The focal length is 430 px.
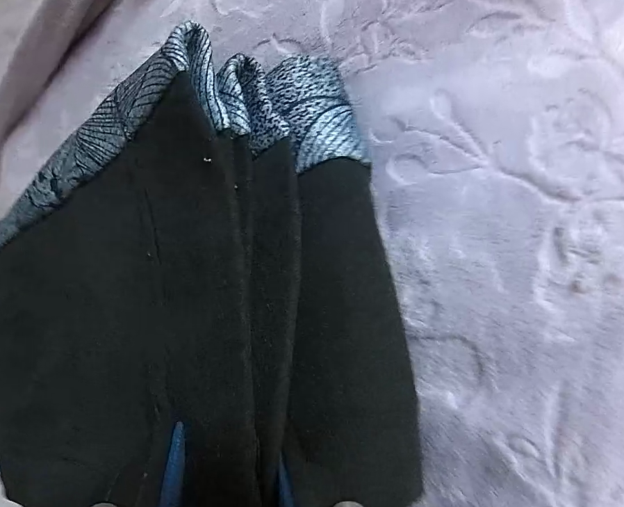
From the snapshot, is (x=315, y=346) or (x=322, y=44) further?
(x=322, y=44)

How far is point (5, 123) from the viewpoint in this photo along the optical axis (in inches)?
16.32

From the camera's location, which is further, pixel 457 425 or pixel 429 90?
pixel 429 90

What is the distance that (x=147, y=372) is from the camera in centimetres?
13.3

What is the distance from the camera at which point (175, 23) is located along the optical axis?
229mm

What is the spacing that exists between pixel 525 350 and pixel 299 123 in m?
0.10

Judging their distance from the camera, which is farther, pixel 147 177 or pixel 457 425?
pixel 147 177

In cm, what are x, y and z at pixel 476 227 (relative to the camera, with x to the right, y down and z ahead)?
(5.0, -0.9, 12.2)

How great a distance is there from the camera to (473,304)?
4.64 inches

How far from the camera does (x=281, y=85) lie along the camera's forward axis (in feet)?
0.48

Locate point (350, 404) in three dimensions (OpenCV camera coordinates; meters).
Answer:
(0.012, 0.041, 0.113)

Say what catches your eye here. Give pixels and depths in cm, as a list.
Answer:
- lilac embossed bedspread (580, 199): 10.3 cm

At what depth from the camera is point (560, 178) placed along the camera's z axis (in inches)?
4.24

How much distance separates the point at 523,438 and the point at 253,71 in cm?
14.9

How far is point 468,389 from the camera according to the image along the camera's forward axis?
4.45 inches

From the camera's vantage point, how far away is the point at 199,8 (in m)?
0.22

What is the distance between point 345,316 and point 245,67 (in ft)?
0.33

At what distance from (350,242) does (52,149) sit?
0.33 metres
